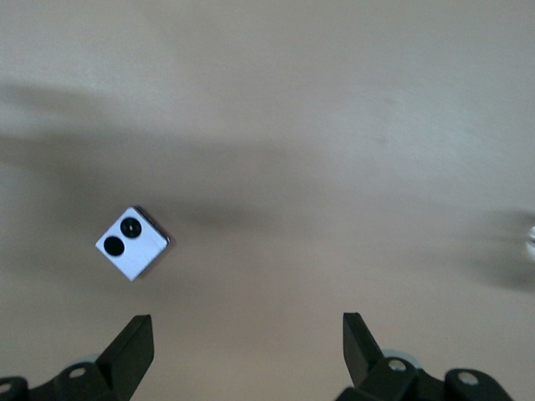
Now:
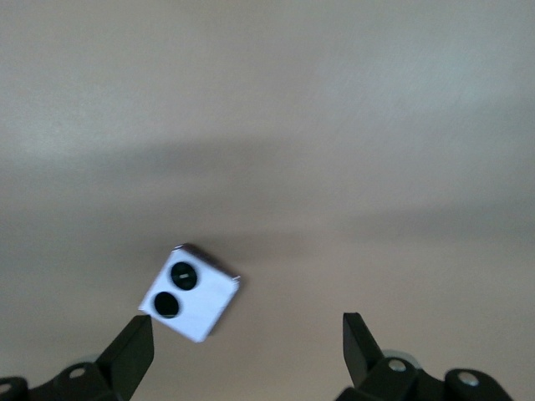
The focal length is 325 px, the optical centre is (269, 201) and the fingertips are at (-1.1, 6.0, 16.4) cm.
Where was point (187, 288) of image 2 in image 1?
[131, 237]
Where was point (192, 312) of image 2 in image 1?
[131, 256]
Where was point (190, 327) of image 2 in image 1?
[127, 267]
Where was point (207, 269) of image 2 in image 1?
[149, 227]
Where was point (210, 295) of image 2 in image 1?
[146, 246]
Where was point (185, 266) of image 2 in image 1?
[133, 221]
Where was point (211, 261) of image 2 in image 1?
[152, 222]
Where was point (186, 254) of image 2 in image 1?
[136, 213]
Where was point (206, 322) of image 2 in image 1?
[140, 266]
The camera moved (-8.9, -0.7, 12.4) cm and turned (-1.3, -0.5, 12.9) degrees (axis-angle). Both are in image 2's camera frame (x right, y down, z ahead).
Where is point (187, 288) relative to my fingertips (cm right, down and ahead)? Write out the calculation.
In image 1: (131, 237)
Lens distortion: small
With the camera's turn undone = (131, 237) rotated by (1.3, 0.5, -12.9) degrees = (145, 259)
Shift in x = 145 - 187 = -42 px
Pixels from centre = 145 - 269 = -124 px
Depth = (focal length · move right - pixels from centre · move ahead) / shift = (325 · (-8.9) - (-124) · 12.4) / (-42) = (-2892.5 - (-1537.6)) / (-42) = -1354.9 / (-42) = 32.3 cm
Right of the camera = (x - centre x) · depth / focal length = (187 - 269) · 32.3 / 325 = -8.1 cm
Down from the camera = (y - centre y) · depth / focal length = (288 - 201) · 32.3 / 325 = 8.6 cm
From the fingertips = (right, down, depth) - fingertips = (-8.1, 8.6, 32.3) - (-1.1, 6.0, 16.4) = (-7.0, 2.6, 15.9) cm
Is that point where the fingertips would close? no
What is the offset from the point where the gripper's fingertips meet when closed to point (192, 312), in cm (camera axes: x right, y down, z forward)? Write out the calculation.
In image 1: (131, 256)
Lens distortion: small
With the camera's turn undone = (131, 256) rotated by (1.3, 0.5, -12.9) degrees = (150, 277)
Shift in x = 150 - 192 = -42 px
Pixels from centre = 150 - 269 = -119 px
Depth = (focal length · move right - pixels from centre · move ahead) / shift = (325 · (-8.9) - (-119) · 12.4) / (-42) = (-2892.5 - (-1475.6)) / (-42) = -1416.9 / (-42) = 33.7 cm
Right of the camera = (x - centre x) · depth / focal length = (192 - 269) · 33.7 / 325 = -8.0 cm
Down from the camera = (y - centre y) · depth / focal length = (312 - 201) · 33.7 / 325 = 11.5 cm
From the fingertips = (right, down, depth) - fingertips = (-8.0, 11.5, 33.7) - (-1.1, 6.0, 16.4) = (-6.9, 5.5, 17.3) cm
Is that point where the fingertips would close? no
